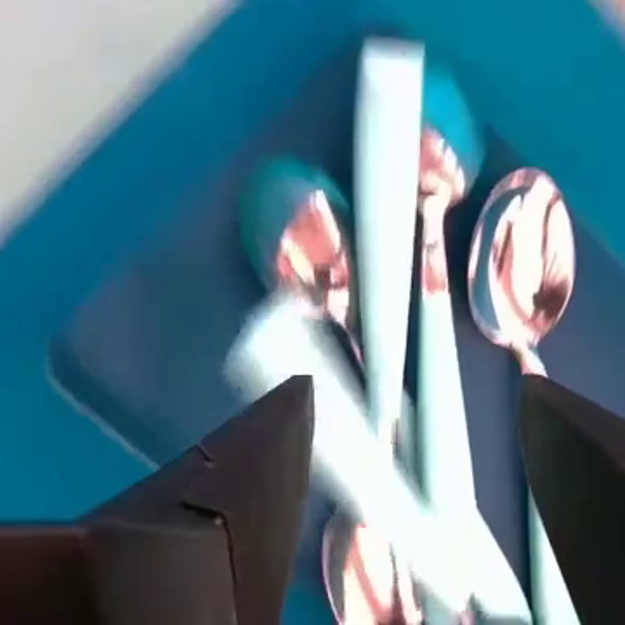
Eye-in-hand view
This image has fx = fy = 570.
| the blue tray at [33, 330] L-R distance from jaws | Left by 5 inches. |
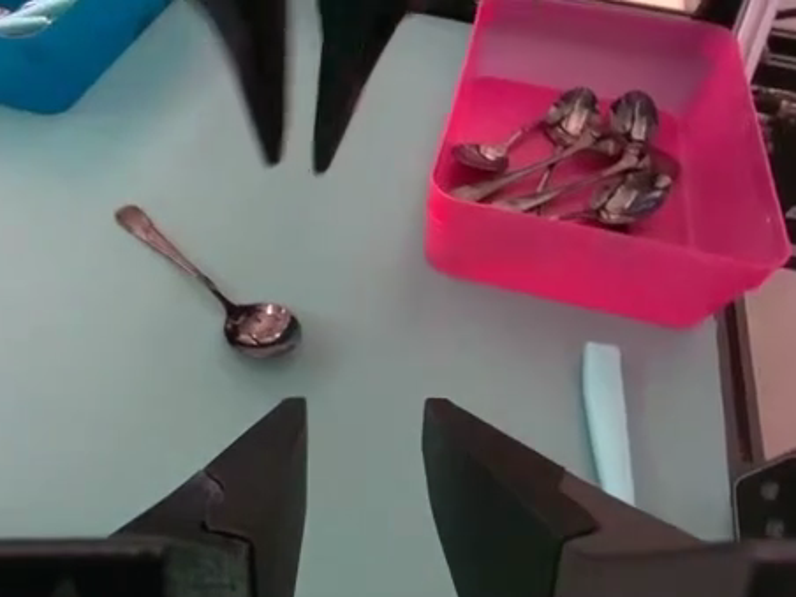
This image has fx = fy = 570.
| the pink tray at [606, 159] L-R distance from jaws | Right by 8 inches. |
